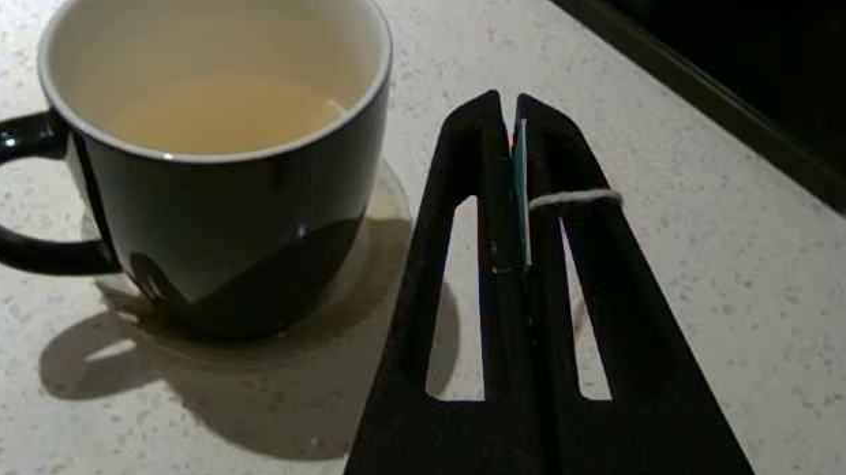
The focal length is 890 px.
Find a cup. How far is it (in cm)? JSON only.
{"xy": [203, 21], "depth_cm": 26.8}
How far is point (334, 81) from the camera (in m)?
0.264
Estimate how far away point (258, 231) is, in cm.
23.0
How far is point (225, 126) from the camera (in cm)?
26.2
